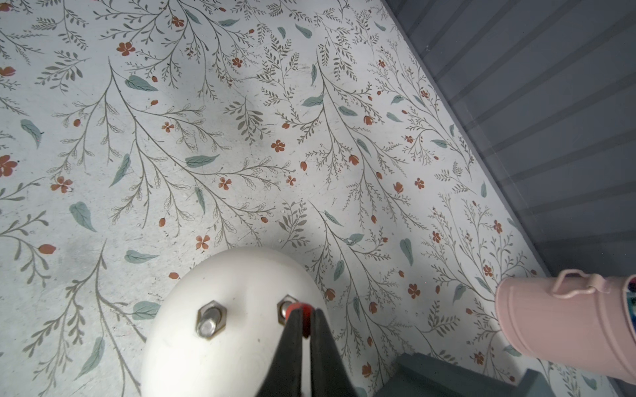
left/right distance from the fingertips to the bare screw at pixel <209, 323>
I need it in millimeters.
46 mm left.
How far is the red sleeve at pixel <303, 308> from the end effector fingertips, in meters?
That's about 0.007 m.
